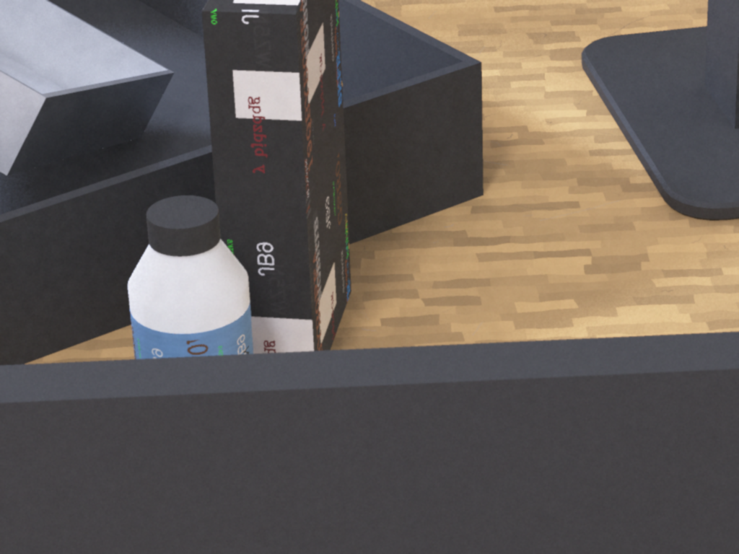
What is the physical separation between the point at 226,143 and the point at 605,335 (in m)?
0.209

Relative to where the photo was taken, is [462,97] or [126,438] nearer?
[126,438]

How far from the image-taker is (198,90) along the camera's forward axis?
4.424 ft

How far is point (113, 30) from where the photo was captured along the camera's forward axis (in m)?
1.428

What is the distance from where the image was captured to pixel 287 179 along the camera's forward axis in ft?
3.340

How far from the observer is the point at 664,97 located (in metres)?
1.303

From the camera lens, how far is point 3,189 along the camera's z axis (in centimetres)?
124.8

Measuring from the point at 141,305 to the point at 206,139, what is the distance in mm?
312

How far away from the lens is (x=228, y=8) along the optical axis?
986 millimetres

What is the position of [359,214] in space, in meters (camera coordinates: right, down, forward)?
(-0.005, -0.031, 1.185)

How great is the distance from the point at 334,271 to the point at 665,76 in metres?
0.312

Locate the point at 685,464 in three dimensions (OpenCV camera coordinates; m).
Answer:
(0.089, 0.053, 0.669)

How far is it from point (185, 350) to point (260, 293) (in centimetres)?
6.6

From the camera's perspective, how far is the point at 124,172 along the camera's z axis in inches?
49.66

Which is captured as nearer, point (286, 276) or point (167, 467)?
point (167, 467)

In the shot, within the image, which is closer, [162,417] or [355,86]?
[162,417]

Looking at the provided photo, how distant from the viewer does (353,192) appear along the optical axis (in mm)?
1177
